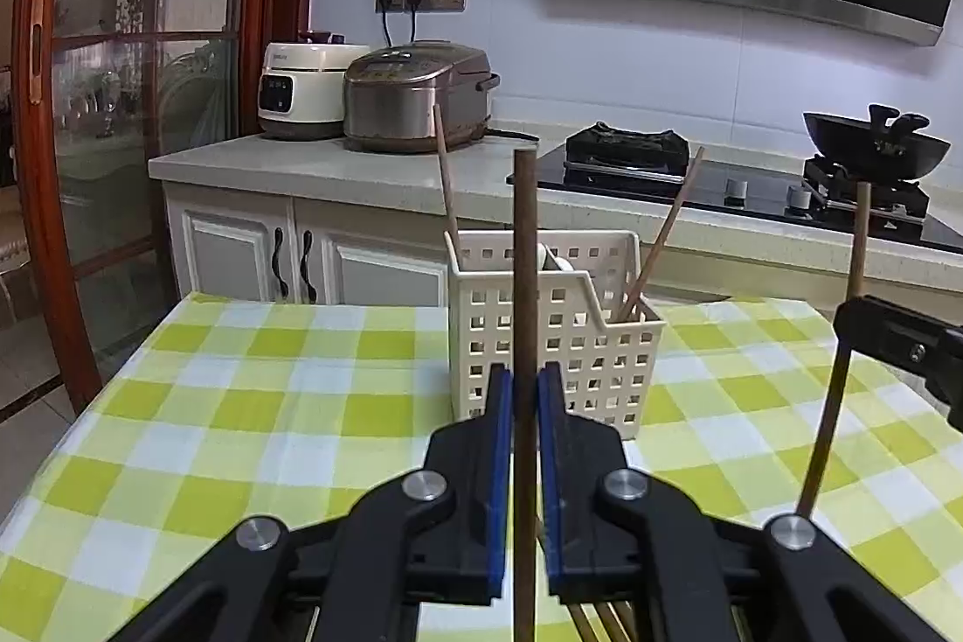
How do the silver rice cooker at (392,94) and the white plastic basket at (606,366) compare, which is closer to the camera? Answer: the white plastic basket
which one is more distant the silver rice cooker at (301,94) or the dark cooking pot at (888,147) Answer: the silver rice cooker
